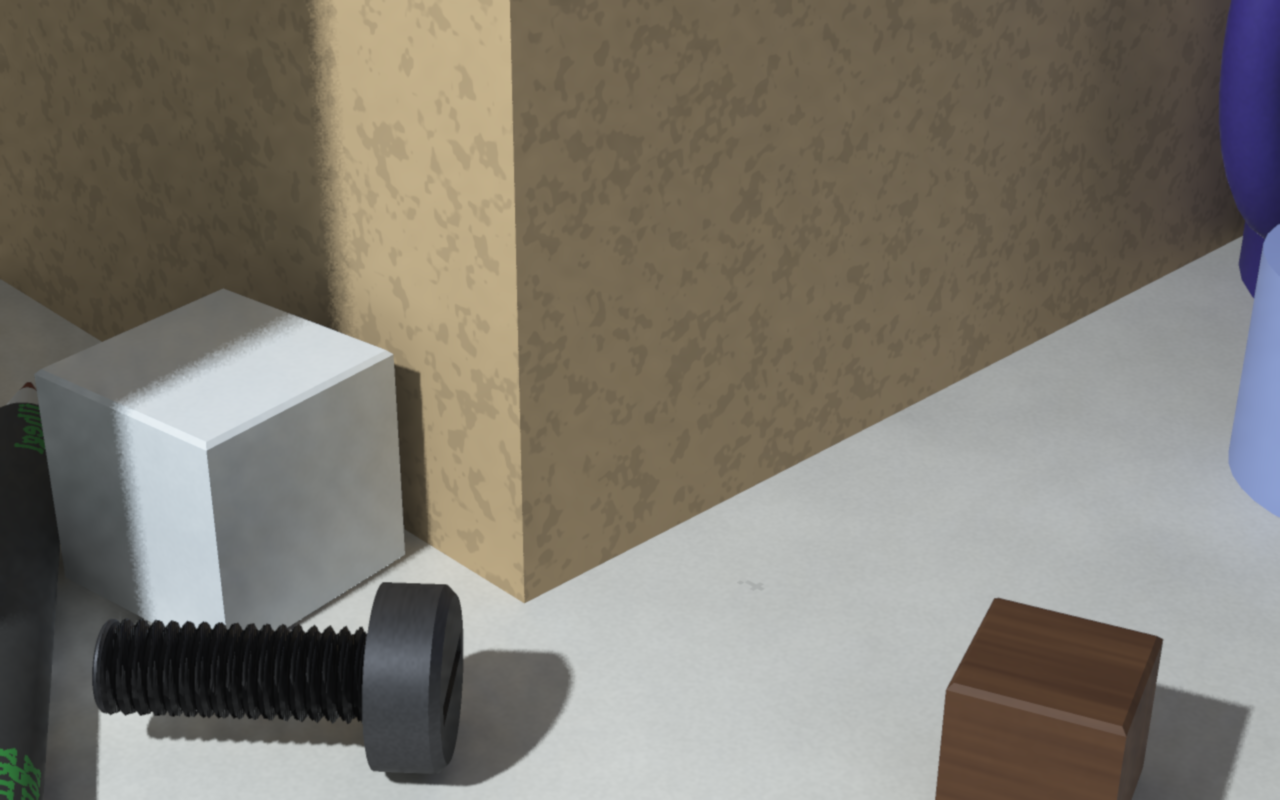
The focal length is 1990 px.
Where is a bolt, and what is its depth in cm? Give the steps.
Location: (305, 673)
Edge pixels: (92, 665), (462, 679)
Span in pixels = √((462 − 92)² + (679 − 665)²) = 370 px
Actual span ≈ 4.4 cm
Depth = focal length × actual span ÷ span in pixels = 1990 × 4.4 ÷ 370 = 23.7 cm
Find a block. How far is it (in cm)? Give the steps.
Location: (224, 464)
Edge pixels: (52, 490), (397, 437)
Span in pixels = √((397 − 52)² + (490 − 437)²) = 349 px
Actual span ≈ 4.7 cm
Depth = focal length × actual span ÷ span in pixels = 1990 × 4.7 ÷ 349 = 26.8 cm
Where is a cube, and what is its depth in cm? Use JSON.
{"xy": [1047, 708], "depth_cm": 22.2}
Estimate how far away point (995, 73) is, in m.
0.311
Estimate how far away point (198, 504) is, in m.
0.252
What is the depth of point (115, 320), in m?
0.340
